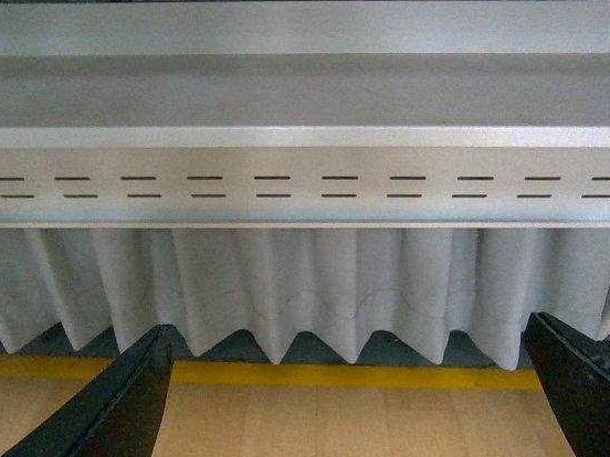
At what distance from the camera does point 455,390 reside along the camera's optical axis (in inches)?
31.93

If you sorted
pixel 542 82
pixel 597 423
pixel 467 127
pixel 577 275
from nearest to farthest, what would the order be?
pixel 597 423 → pixel 467 127 → pixel 542 82 → pixel 577 275

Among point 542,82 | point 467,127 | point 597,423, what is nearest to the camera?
point 597,423

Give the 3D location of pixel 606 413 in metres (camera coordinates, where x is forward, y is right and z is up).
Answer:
(0.078, 0.053, -0.033)

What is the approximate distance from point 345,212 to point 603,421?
595mm

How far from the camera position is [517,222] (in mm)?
669

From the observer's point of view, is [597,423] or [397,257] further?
[397,257]

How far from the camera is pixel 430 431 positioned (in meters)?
0.74

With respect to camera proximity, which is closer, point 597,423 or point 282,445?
point 597,423

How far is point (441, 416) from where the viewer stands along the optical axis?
29.94 inches

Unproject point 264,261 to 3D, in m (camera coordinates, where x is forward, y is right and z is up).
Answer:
(0.708, -0.065, -0.053)

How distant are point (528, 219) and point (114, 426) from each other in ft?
2.33

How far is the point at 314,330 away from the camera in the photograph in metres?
0.76

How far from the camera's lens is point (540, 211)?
66.1 centimetres

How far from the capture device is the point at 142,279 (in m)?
0.73

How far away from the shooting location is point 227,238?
0.72m

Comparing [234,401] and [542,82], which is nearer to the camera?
[542,82]

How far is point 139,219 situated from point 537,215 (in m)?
0.60

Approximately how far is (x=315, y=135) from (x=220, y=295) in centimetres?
40.9

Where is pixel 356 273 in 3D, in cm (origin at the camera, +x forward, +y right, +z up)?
(70.1, 8.1, -7.1)

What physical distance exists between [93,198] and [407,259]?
0.49 meters

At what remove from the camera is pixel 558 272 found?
2.281ft

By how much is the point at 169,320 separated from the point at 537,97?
0.66 meters
